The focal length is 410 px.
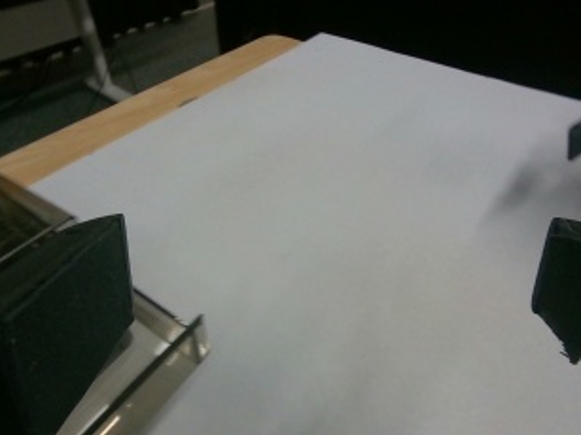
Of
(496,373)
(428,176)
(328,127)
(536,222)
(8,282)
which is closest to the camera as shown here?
(8,282)

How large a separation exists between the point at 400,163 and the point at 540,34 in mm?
452

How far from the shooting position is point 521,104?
1.504 ft

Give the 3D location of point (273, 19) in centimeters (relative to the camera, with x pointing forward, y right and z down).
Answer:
(101.0, -4.2, -48.9)

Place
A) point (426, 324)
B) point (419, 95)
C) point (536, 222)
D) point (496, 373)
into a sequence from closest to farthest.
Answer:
point (496, 373) → point (426, 324) → point (536, 222) → point (419, 95)

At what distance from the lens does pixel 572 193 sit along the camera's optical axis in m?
0.350

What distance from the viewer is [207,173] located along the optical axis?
1.210 feet

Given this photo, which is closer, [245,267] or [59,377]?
[59,377]

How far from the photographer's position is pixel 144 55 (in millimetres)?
1915

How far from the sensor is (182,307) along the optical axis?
0.878 ft

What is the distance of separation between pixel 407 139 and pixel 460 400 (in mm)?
259

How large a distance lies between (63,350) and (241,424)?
173 mm

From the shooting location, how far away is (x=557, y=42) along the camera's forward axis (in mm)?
625

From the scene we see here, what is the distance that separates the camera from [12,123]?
57.84 inches

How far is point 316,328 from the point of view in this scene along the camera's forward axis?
25.8 centimetres

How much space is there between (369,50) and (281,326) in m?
0.445

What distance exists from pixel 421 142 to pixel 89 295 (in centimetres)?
38.0

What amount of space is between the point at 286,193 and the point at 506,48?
55.3 centimetres

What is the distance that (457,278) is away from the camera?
11.27 inches

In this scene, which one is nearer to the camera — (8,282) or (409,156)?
(8,282)

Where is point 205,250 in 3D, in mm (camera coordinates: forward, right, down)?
(303, -62, 24)

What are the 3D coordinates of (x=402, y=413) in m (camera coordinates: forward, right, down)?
(0.221, 0.060, 0.106)

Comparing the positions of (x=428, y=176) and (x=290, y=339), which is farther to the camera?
(x=428, y=176)
